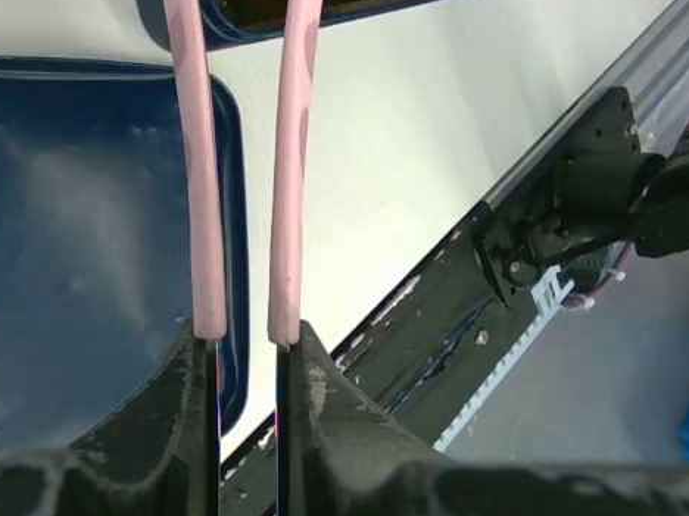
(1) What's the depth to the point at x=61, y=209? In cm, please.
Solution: 25.9
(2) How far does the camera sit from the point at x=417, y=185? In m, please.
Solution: 0.405
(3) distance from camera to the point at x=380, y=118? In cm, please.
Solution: 37.6
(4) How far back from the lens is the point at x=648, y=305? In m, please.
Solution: 0.630
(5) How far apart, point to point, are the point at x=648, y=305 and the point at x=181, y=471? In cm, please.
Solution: 63.8
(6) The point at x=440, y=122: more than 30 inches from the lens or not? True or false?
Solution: False
